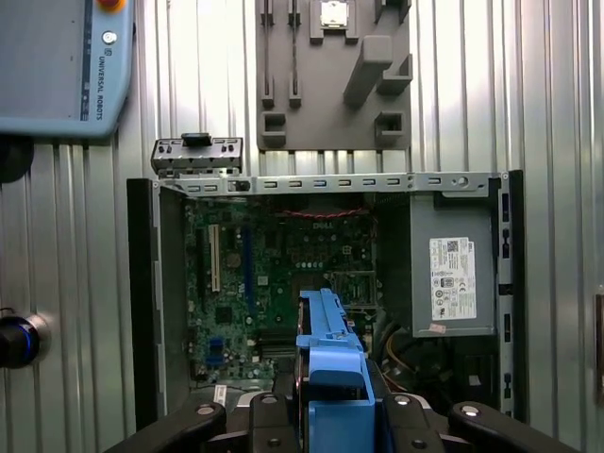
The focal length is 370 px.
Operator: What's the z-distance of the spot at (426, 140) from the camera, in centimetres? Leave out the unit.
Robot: 50.8
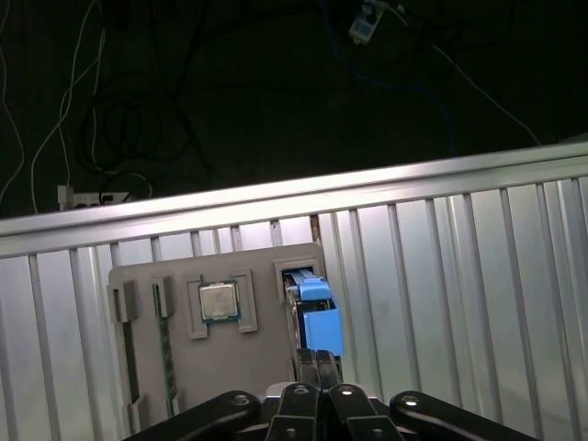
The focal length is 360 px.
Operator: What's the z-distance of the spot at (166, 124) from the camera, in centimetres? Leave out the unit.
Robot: 117.7
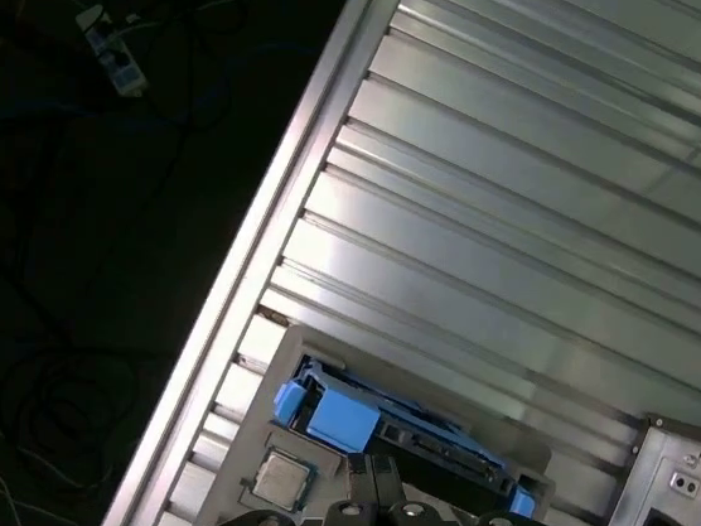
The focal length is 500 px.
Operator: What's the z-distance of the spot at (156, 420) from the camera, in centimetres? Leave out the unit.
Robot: 35.8
